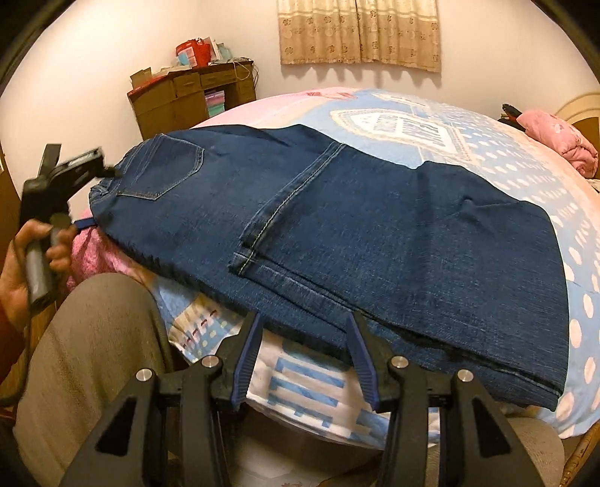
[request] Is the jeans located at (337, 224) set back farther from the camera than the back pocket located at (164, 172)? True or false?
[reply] False
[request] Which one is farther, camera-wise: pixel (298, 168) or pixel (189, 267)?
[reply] When pixel (298, 168) and pixel (189, 267) are compared by camera distance, the farther is pixel (298, 168).
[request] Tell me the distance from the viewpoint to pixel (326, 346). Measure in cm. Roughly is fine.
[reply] From the viewpoint of this photo, pixel (326, 346) is 12 cm away.
